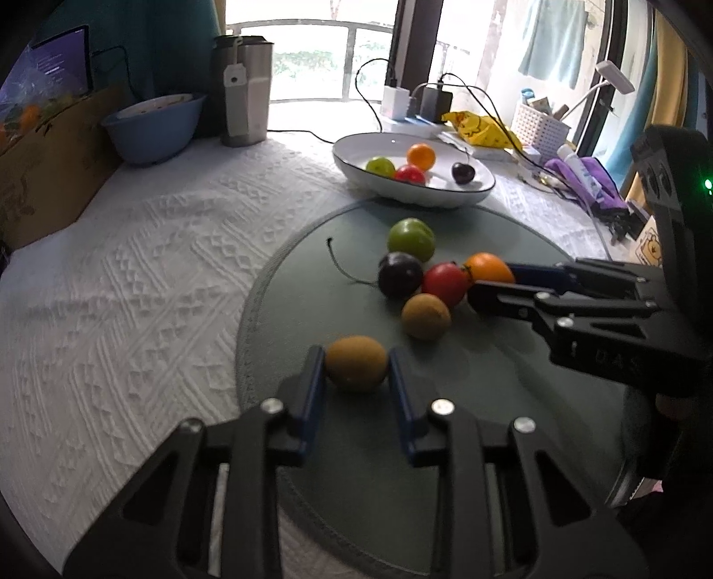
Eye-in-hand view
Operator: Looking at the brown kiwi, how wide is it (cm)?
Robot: 2.7 centimeters
